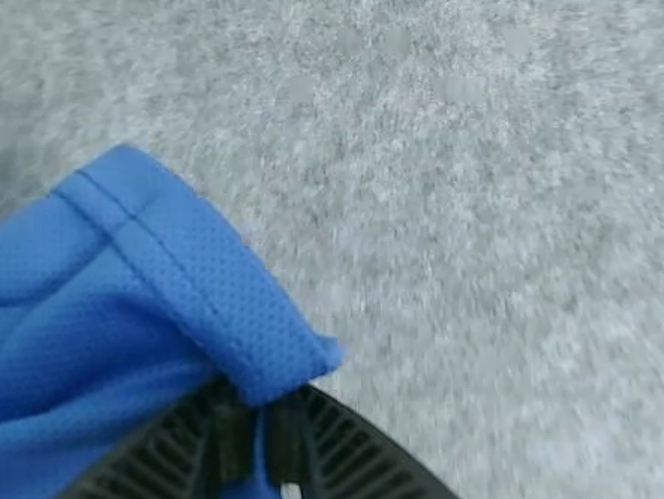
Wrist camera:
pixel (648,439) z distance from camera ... 0.229 metres.
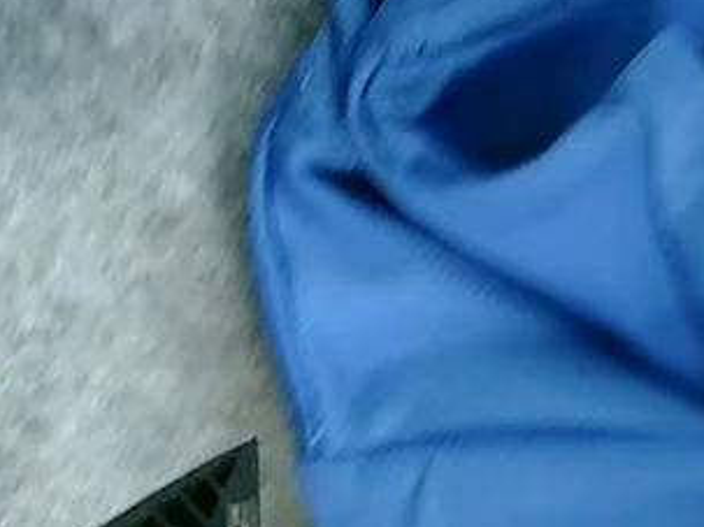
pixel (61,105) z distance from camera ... 0.157 metres.
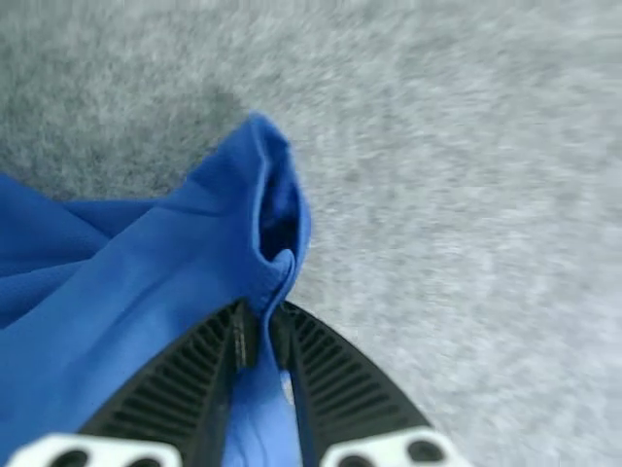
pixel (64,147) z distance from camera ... 0.178 metres.
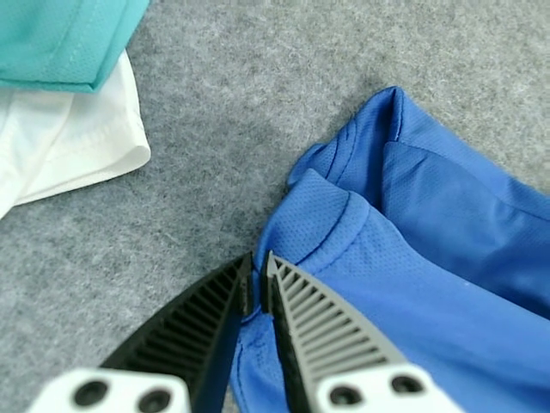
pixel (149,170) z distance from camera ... 0.157 metres.
